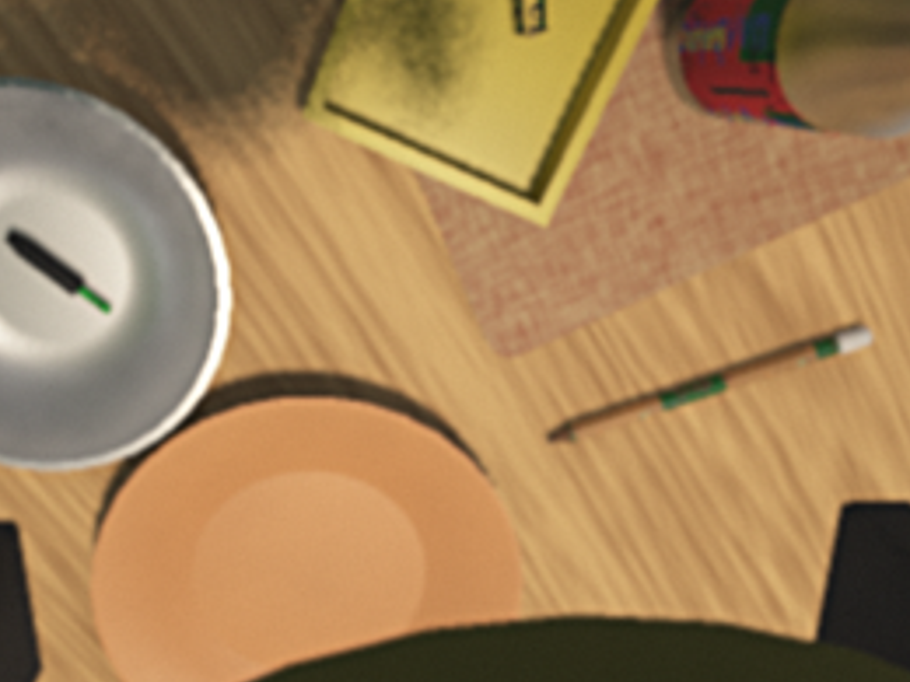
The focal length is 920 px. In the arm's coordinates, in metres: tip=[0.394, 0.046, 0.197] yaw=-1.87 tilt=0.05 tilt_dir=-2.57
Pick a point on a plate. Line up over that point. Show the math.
Plate: at (292, 547)
Spot straight below the gripper: (346, 240)
Error right in the image ~ -0.027 m
Error up in the image ~ -0.131 m
Image right, in the arm's axes = (cos(yaw), sin(yaw)) = (cos(-1.87), sin(-1.87)) = (-0.295, -0.956)
Image up, in the arm's axes = (-sin(yaw), cos(yaw)) = (0.956, -0.295)
Move = error right * image right + error up * image up = -0.027 * (-0.295, -0.956) + (-0.131) * (0.956, -0.295) = (-0.117, 0.064) m
New position = tip + move = (0.394, 0.046) + (-0.117, 0.064) = (0.277, 0.110) m
Distance to move = sqrt((-0.117)**2 + 0.064**2) = 0.133 m
Lined up already (within 0.02 m)? 0.133 >= 0.02, so no
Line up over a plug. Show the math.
Plug: at (54, 267)
Spot straight below the gripper: (346, 240)
Error right in the image ~ -0.109 m
Error up in the image ~ -0.004 m
Image right, in the arm's axes = (cos(yaw), sin(yaw)) = (cos(-1.87), sin(-1.87)) = (-0.295, -0.956)
Image up, in the arm's axes = (-sin(yaw), cos(yaw)) = (0.956, -0.295)
Move = error right * image right + error up * image up = -0.109 * (-0.295, -0.956) + (-0.004) * (0.956, -0.295) = (0.028, 0.105) m
New position = tip + move = (0.394, 0.046) + (0.028, 0.105) = (0.422, 0.151) m
Distance to move = sqrt(0.028**2 + 0.105**2) = 0.109 m
Lined up already (within 0.02 m)? 0.109 >= 0.02, so no
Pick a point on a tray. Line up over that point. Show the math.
Tray: at (460, 5)
Spot straight below the gripper: (346, 240)
Error right in the image ~ 0.042 m
Error up in the image ~ 0.081 m
Image right, in the arm's axes = (cos(yaw), sin(yaw)) = (cos(-1.87), sin(-1.87)) = (-0.295, -0.956)
Image up, in the arm's axes = (-sin(yaw), cos(yaw)) = (0.956, -0.295)
Move = error right * image right + error up * image up = 0.042 * (-0.295, -0.956) + 0.081 * (0.956, -0.295) = (0.065, -0.064) m
New position = tip + move = (0.394, 0.046) + (0.065, -0.064) = (0.459, -0.018) m
Distance to move = sqrt(0.065**2 + (-0.064)**2) = 0.091 m
Lined up already (within 0.02 m)? 0.091 >= 0.02, so no
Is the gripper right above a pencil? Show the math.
Pencil: at (715, 386)
Spot straight below the gripper: (346, 240)
Error right in the image ~ 0.151 m
Error up in the image ~ -0.062 m
Image right, in the arm's axes = (cos(yaw), sin(yaw)) = (cos(-1.87), sin(-1.87)) = (-0.295, -0.956)
Image up, in the arm's axes = (-sin(yaw), cos(yaw)) = (0.956, -0.295)
Move = error right * image right + error up * image up = 0.151 * (-0.295, -0.956) + (-0.062) * (0.956, -0.295) = (-0.104, -0.126) m
New position = tip + move = (0.394, 0.046) + (-0.104, -0.126) = (0.290, -0.080) m
Distance to move = sqrt((-0.104)**2 + (-0.126)**2) = 0.163 m
Lined up (within 0.02 m)? 0.163 >= 0.02, so no
